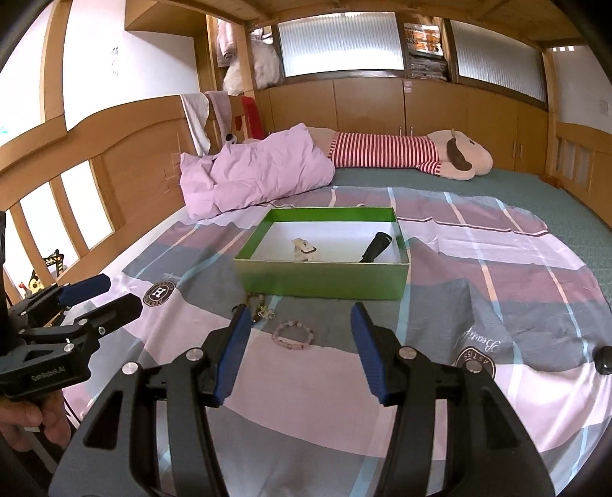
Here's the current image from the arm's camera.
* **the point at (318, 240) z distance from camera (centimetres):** 52
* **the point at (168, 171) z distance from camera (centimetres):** 71
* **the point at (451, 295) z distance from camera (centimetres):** 32
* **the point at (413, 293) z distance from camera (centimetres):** 35
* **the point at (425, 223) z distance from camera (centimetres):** 54
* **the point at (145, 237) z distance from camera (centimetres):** 63
